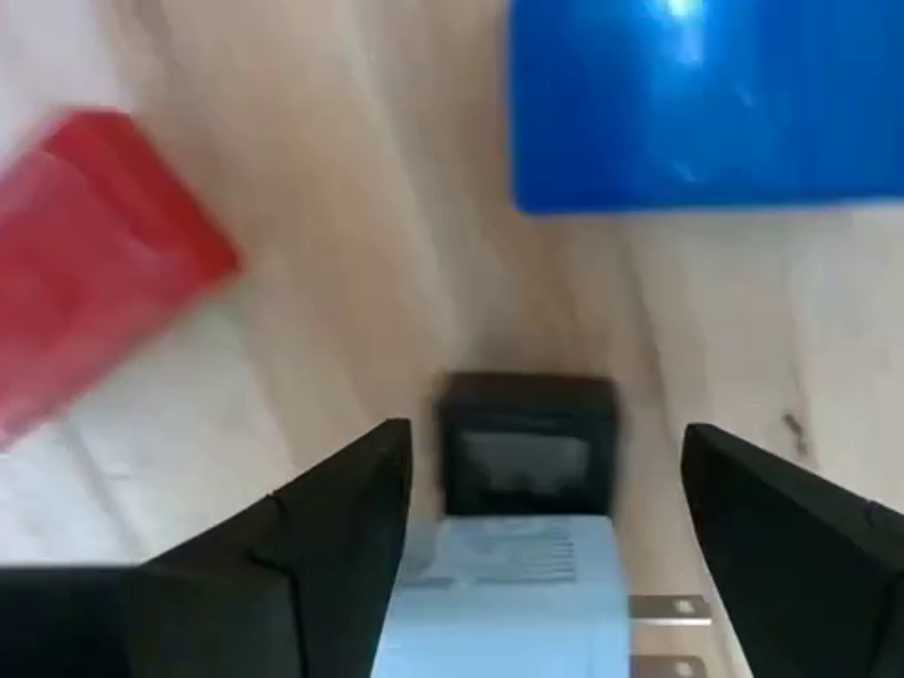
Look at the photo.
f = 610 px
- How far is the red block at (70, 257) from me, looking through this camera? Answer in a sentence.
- Seen from the camera, the red block at (70, 257) lies at a depth of 10.2 cm.
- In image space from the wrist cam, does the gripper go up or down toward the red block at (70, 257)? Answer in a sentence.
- In the camera picture, the jaws need to travel toward the red block at (70, 257) by going up.
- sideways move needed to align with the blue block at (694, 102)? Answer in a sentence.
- The left-right offset of the blue block at (694, 102) with respect to the end effector is 1.9 cm right.
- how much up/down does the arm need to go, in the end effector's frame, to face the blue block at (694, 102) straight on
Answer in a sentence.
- The TCP, moving up or down in the tool frame to center on the blue block at (694, 102), needs to go 5.7 cm up.
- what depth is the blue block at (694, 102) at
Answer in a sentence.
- From where the picture was taken, the blue block at (694, 102) is about 8.8 cm away.
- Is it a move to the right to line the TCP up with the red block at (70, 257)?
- no
